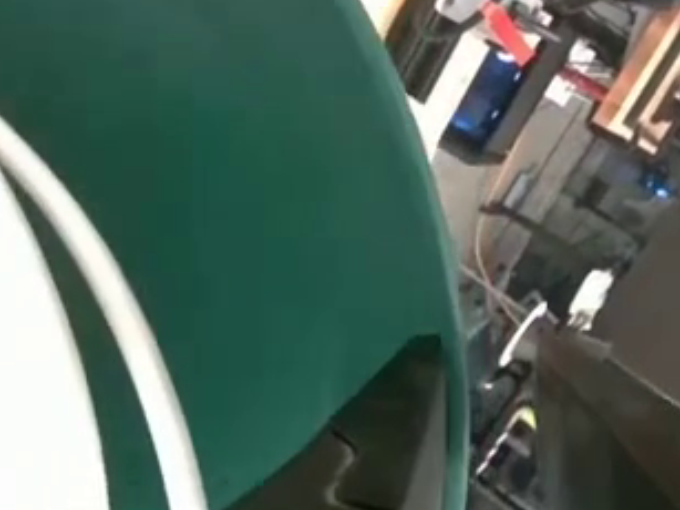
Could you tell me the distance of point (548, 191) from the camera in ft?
13.305

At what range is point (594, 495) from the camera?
7.5cm

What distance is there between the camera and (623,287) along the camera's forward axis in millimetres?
3899

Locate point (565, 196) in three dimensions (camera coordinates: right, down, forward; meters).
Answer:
(1.295, -0.337, 4.015)

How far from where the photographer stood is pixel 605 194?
3917 mm

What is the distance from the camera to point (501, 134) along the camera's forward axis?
79.52 inches

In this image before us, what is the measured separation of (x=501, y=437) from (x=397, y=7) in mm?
3952

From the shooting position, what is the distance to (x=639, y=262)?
152.12 inches

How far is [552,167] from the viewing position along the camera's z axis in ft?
13.225

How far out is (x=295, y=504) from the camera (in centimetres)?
6.1

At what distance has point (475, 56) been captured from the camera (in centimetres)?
64.5

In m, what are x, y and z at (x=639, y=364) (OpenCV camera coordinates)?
(1.680, 0.617, 3.895)

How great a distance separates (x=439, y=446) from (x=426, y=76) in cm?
48.6

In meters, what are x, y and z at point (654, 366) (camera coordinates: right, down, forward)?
(1.757, 0.626, 3.861)
